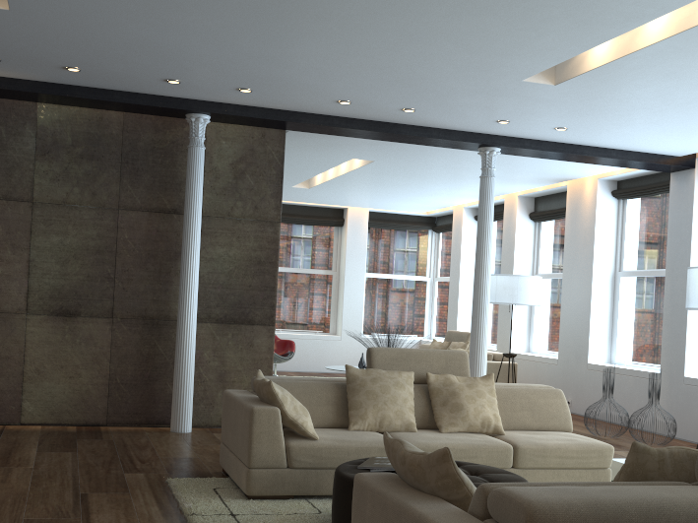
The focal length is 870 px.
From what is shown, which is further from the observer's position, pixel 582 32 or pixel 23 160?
pixel 23 160

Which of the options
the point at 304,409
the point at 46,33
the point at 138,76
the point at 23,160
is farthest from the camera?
the point at 23,160

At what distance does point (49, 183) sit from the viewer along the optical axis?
308 inches

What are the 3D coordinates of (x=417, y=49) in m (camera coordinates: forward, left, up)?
(6.03, -0.47, 1.44)

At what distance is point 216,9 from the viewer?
5390 millimetres

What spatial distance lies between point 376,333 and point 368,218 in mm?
2489

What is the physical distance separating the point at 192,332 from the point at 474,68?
342 centimetres

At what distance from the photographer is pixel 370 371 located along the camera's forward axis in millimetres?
6097

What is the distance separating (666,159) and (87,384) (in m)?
6.32

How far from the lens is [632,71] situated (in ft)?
20.7

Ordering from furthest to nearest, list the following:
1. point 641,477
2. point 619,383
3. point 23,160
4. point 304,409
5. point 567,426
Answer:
point 619,383 > point 23,160 > point 567,426 > point 304,409 > point 641,477

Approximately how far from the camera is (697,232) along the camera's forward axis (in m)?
9.45

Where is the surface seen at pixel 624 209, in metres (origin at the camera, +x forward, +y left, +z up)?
(11.19, -3.48, 0.65)

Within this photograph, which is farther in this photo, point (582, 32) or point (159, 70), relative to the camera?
point (159, 70)

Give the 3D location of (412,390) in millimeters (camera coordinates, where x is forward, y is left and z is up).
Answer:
(6136, -450, -910)

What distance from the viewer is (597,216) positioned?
11.2m

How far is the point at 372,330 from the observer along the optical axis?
16.3 meters

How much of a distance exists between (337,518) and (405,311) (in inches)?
474

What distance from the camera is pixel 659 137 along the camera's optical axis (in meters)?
8.49

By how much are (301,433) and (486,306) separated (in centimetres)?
384

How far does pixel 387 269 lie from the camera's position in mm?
16437

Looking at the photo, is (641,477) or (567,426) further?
(567,426)

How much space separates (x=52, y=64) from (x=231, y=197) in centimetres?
213
